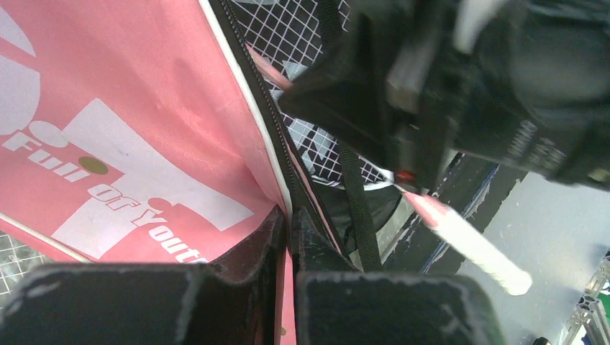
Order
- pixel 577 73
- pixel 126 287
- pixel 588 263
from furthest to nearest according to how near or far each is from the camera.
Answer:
pixel 588 263, pixel 577 73, pixel 126 287

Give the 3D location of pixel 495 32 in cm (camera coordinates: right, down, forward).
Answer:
(5.3, -3.9, 8.4)

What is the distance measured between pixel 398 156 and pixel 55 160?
19.4 cm

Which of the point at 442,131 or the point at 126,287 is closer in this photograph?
the point at 126,287

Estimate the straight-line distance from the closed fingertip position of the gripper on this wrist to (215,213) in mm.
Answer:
67

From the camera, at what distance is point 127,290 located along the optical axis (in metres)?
0.033

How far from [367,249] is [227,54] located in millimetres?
220

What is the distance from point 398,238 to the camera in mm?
343

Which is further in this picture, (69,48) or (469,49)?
(69,48)

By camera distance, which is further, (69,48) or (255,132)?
(69,48)

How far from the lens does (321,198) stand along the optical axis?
0.887ft

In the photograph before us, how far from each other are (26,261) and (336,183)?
0.221 m

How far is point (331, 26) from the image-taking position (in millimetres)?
255

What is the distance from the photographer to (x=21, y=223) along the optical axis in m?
0.180

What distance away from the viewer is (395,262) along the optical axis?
0.347 metres

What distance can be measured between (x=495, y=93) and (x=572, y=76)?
0.69 inches

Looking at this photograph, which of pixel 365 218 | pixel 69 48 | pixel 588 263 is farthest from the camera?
pixel 588 263

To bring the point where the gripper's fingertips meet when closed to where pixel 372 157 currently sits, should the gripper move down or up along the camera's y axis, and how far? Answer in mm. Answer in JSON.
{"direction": "up", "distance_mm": 26}

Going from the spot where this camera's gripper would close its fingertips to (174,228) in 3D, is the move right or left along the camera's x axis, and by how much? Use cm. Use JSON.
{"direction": "left", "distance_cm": 7.6}

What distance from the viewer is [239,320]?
53mm

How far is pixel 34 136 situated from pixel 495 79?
8.95 inches

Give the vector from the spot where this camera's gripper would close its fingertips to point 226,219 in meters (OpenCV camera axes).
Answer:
(-0.042, 0.011, 0.045)

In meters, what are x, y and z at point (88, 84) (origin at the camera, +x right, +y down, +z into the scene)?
(-0.122, -0.051, 0.175)

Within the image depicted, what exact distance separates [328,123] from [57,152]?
0.160m

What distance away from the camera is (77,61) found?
17.0 cm

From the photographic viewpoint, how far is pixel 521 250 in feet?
1.527

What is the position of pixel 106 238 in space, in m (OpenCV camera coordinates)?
(-0.123, 0.040, 0.192)
